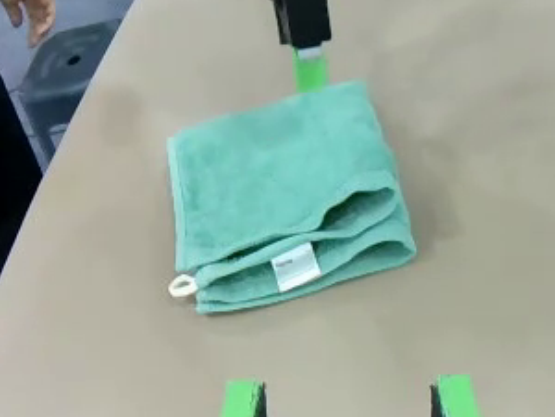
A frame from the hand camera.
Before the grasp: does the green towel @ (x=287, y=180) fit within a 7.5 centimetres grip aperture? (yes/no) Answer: no
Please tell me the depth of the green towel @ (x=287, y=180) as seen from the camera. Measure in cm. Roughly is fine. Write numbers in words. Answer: fifty-one centimetres
